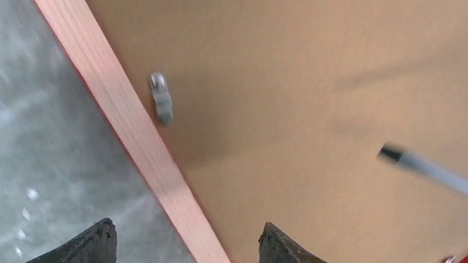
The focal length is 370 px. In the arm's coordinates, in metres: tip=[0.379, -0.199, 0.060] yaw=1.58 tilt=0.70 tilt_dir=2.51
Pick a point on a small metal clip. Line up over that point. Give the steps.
Small metal clip: at (159, 86)
Spot straight below the gripper: (159, 199)
Error right in the picture: about 0.003 m
Error up in the picture: about 0.051 m
Picture right, in the arm's axes = (cos(yaw), sin(yaw)) = (cos(1.58), sin(1.58)) = (-0.009, 1.000)
Picture up, in the arm's axes = (-sin(yaw), cos(yaw)) = (-1.000, -0.009)
Move = error right * picture right + error up * picture up = 0.003 * (-0.009, 1.000) + 0.051 * (-1.000, -0.009) = (-0.051, 0.003) m
Goal = tip + move = (0.379, -0.199) + (-0.051, 0.003) = (0.328, -0.196) m
Length of the move = sqrt((-0.051)^2 + 0.003^2) = 0.051 m
Already lined up (within 0.02 m)? 0.051 >= 0.02, so no
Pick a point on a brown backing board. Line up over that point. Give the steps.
Brown backing board: at (319, 65)
Spot straight below the gripper: (159, 199)
Error right in the picture: about 0.093 m
Error up in the picture: about 0.060 m
Picture right, in the arm's axes = (cos(yaw), sin(yaw)) = (cos(1.58), sin(1.58)) = (-0.009, 1.000)
Picture up, in the arm's axes = (-sin(yaw), cos(yaw)) = (-1.000, -0.009)
Move = error right * picture right + error up * picture up = 0.093 * (-0.009, 1.000) + 0.060 * (-1.000, -0.009) = (-0.061, 0.092) m
Goal = tip + move = (0.379, -0.199) + (-0.061, 0.092) = (0.318, -0.107) m
Length of the move = sqrt((-0.061)^2 + 0.092^2) = 0.110 m
Already lined up (within 0.02 m)? 0.110 >= 0.02, so no
